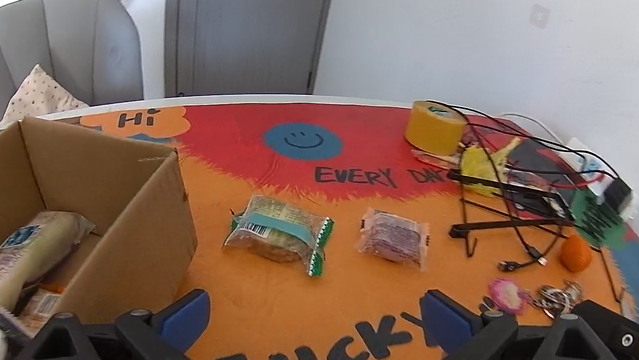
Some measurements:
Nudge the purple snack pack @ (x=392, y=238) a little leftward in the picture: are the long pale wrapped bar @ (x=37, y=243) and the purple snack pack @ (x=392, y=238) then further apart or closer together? closer together
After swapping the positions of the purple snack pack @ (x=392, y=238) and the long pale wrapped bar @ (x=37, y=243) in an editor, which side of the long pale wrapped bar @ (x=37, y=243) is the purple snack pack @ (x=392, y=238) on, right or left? left
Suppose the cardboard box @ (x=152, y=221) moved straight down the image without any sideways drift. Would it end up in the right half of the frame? no
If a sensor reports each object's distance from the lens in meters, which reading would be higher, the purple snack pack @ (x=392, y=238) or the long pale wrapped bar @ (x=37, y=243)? the purple snack pack
